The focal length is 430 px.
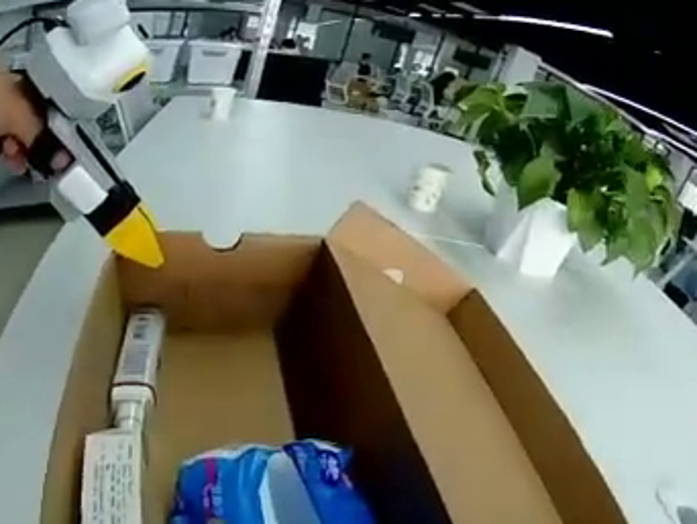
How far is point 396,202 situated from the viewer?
2.455 ft

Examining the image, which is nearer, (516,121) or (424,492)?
(424,492)

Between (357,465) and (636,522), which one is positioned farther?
(636,522)

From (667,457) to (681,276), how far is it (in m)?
3.777

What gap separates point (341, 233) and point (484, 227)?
50.5 cm

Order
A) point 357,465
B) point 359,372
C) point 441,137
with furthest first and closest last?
point 441,137
point 359,372
point 357,465

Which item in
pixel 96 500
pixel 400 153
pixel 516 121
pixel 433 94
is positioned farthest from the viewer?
pixel 433 94

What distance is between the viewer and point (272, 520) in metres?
0.159

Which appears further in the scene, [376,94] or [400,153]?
[376,94]

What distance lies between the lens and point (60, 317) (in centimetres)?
31.6

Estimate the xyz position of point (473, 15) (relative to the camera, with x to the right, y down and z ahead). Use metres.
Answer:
(1.729, -3.883, 5.595)

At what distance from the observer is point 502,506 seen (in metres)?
0.181

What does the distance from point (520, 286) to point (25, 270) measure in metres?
1.959

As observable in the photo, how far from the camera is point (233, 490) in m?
0.169

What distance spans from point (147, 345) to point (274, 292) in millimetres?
106

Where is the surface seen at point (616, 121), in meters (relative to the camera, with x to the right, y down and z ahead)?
(0.336, -0.210, 0.470)

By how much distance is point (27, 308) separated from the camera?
0.315 m

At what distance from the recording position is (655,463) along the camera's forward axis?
12.62 inches

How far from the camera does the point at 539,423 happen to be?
277 millimetres

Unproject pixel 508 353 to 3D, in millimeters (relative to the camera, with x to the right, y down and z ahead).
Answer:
(130, 71, 328)

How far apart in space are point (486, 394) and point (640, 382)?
312 mm

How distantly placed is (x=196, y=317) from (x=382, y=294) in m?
0.143

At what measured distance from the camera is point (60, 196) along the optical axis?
0.228m
